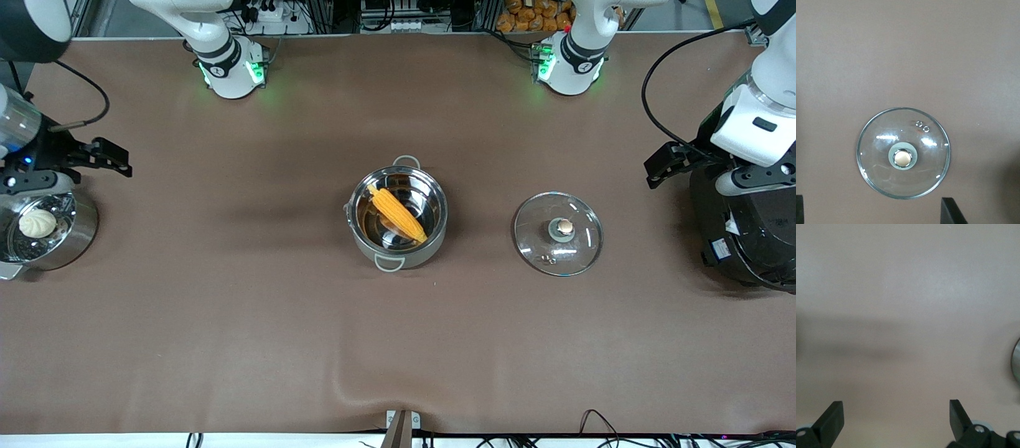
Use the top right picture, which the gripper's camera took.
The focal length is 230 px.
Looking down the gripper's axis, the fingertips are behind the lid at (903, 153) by 38.6 centimeters.
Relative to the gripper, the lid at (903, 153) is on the right.
